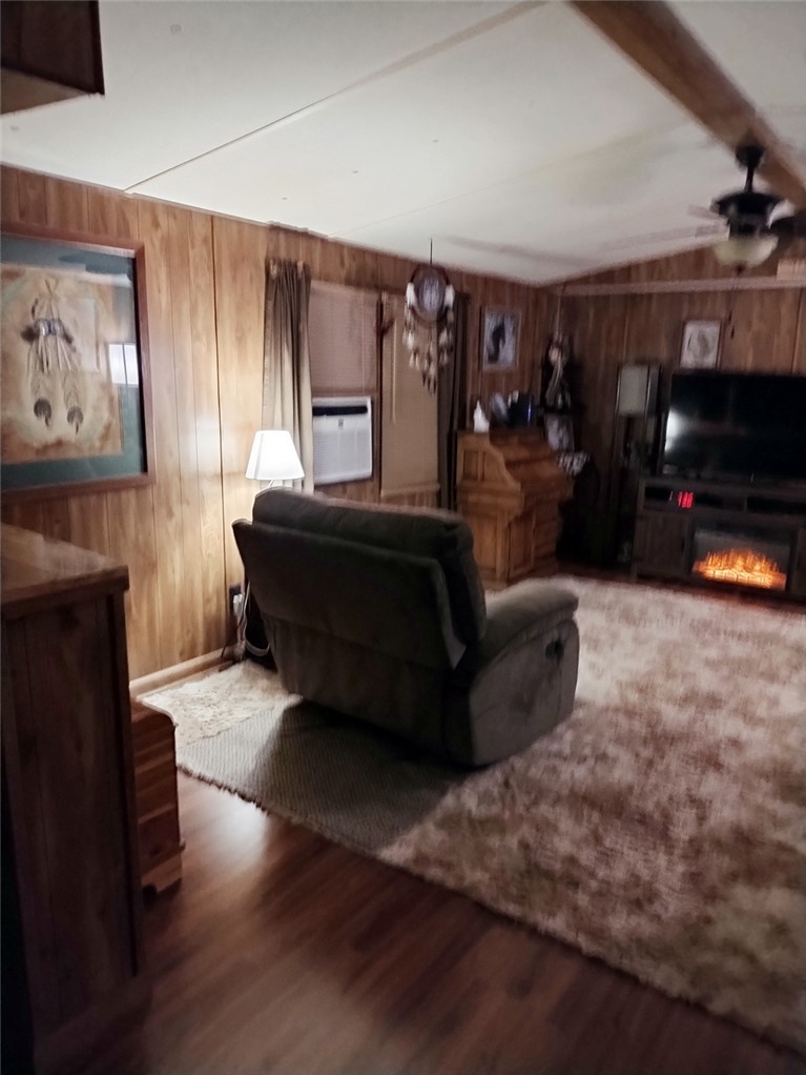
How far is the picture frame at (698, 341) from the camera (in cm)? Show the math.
Opposite edges: (700, 320), (700, 369)
Actual size: about 36.3 cm
Apparent size = 369 - 320 = 49 px
Focal length: about 780 px
Depth = focal length * actual size / apparent size = 780 * 36.3 / 49 = 577.8 cm
